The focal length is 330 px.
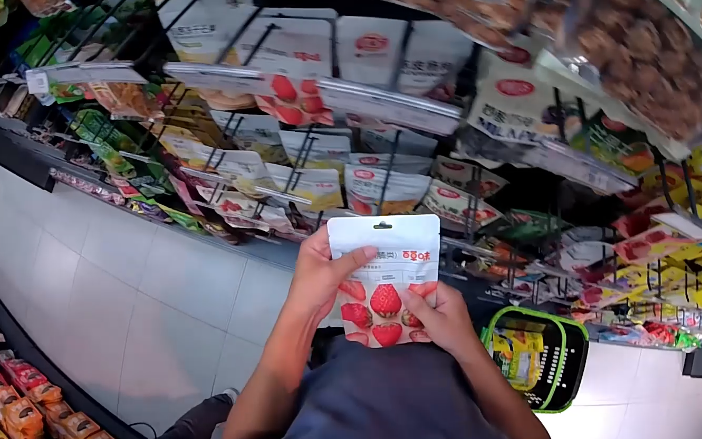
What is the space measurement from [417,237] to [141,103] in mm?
515

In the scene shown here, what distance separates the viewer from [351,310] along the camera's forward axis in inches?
17.34

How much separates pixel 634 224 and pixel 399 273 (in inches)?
18.96

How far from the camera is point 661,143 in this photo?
0.16 m

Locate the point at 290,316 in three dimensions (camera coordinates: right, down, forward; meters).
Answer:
(-0.074, 0.116, 0.373)

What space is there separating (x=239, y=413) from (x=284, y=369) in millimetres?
91

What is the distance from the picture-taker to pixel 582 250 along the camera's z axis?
567 millimetres

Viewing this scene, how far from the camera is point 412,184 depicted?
0.60m

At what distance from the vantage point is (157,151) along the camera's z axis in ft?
2.77

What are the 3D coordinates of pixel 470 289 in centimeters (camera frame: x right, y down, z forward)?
(39.8, 23.8, 102.0)

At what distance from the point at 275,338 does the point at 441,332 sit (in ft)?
0.69

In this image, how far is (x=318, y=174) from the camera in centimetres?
59.4

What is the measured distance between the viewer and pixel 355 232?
390 mm

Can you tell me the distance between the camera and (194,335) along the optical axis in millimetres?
1394

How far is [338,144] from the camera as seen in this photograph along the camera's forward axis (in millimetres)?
619

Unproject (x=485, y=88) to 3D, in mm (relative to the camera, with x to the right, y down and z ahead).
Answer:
(155, -153, 333)

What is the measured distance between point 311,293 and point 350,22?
12.28 inches
